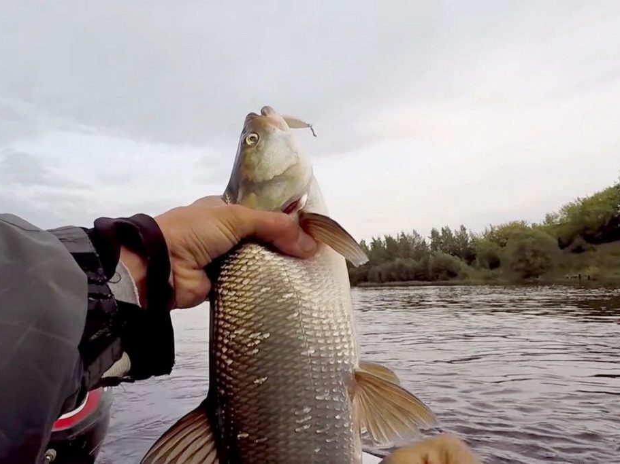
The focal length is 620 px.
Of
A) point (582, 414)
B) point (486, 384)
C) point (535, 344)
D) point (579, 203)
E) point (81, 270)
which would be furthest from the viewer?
point (579, 203)

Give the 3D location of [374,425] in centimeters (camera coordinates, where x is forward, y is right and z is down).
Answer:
(237, 25, 74)

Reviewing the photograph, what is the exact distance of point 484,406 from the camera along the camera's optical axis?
9.55 metres

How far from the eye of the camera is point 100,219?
2279 millimetres

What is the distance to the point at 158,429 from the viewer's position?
29.9 ft

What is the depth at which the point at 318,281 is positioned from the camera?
8.07ft

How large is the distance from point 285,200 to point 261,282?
401 millimetres

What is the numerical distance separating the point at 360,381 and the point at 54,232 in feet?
4.01

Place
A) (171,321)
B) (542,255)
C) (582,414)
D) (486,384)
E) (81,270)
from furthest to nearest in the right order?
(542,255) > (486,384) > (582,414) > (171,321) > (81,270)

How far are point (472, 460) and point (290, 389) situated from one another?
2.49ft

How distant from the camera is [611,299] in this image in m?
26.1

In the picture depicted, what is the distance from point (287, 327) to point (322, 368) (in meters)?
0.20

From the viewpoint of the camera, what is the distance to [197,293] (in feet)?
8.71

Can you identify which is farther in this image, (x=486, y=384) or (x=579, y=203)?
(x=579, y=203)

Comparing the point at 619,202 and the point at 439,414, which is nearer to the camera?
the point at 439,414

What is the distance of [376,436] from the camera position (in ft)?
7.76

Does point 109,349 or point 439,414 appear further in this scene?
point 439,414

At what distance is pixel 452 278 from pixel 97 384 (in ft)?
191

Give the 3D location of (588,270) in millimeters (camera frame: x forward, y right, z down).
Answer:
(48015, 21280, 2966)

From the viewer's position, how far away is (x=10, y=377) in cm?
146

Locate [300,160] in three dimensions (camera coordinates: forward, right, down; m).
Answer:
(2.63, -0.04, -0.30)

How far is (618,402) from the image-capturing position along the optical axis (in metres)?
9.46

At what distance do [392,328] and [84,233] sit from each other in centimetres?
1864
